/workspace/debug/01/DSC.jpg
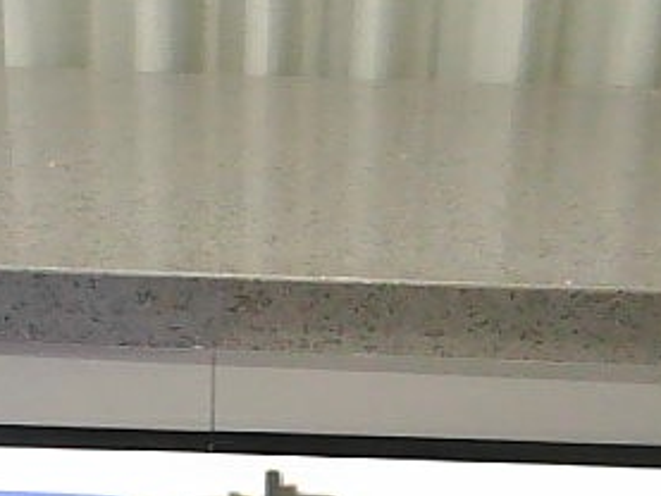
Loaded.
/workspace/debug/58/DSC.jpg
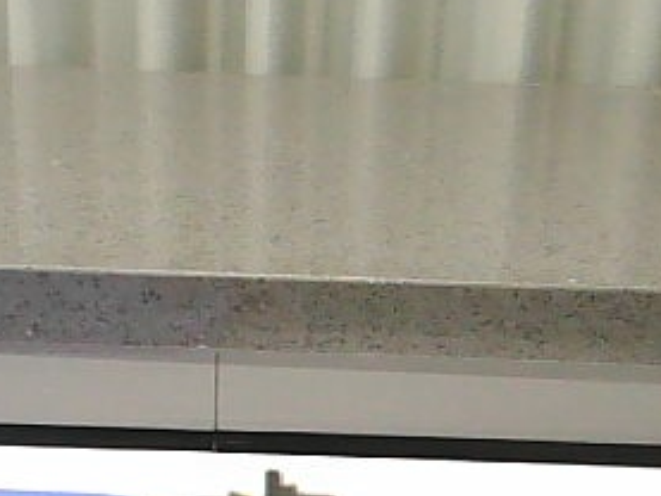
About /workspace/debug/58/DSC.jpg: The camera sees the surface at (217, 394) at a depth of fifty-nine centimetres.
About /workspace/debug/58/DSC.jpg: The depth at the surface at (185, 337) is fifty-eight centimetres.
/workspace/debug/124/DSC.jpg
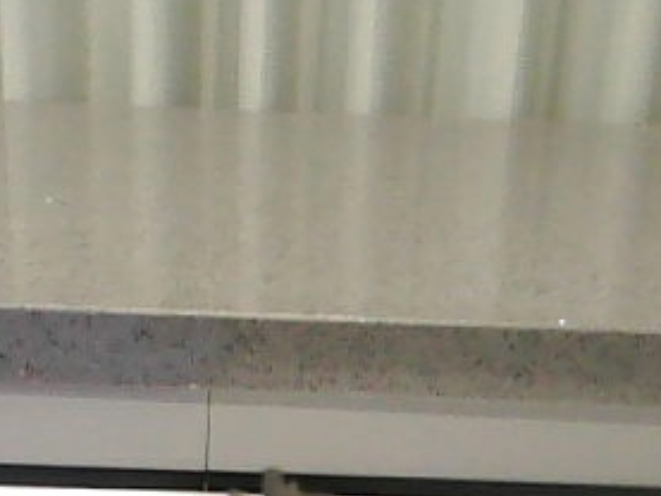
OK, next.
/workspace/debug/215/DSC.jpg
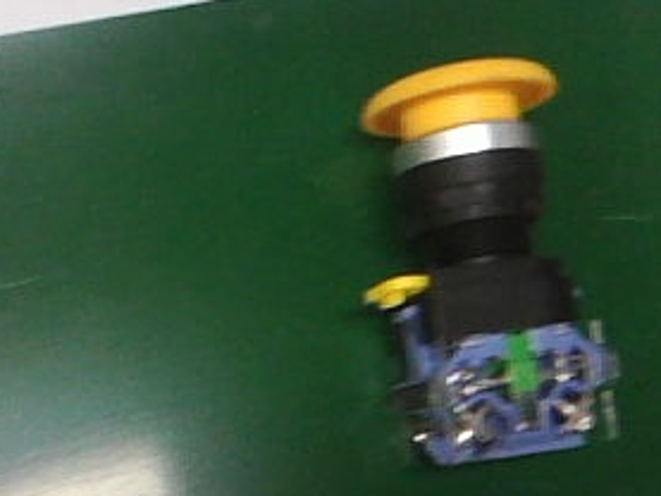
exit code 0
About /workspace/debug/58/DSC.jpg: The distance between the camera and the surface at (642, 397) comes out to sixty centimetres.
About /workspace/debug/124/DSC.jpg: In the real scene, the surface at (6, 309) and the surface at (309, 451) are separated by seventeen centimetres, point to point.
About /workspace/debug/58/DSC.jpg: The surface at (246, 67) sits one hundred twelve centimetres from the camera.
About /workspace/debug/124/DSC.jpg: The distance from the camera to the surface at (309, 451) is sixty centimetres.
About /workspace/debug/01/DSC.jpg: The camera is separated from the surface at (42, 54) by one hundred twelve centimetres.
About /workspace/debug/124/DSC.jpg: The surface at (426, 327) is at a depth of fifty-seven centimetres.
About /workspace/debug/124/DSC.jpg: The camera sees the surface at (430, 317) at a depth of fifty-eight centimetres.
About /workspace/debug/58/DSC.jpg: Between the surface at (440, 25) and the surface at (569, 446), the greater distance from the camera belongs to the surface at (440, 25).
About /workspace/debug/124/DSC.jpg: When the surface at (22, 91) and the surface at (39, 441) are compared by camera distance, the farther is the surface at (22, 91).
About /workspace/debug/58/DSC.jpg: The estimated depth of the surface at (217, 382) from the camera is fifty-nine centimetres.
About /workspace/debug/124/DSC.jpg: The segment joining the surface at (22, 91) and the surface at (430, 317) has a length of sixty-eight centimetres.
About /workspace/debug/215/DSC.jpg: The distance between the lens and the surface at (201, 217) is twenty-five centimetres.
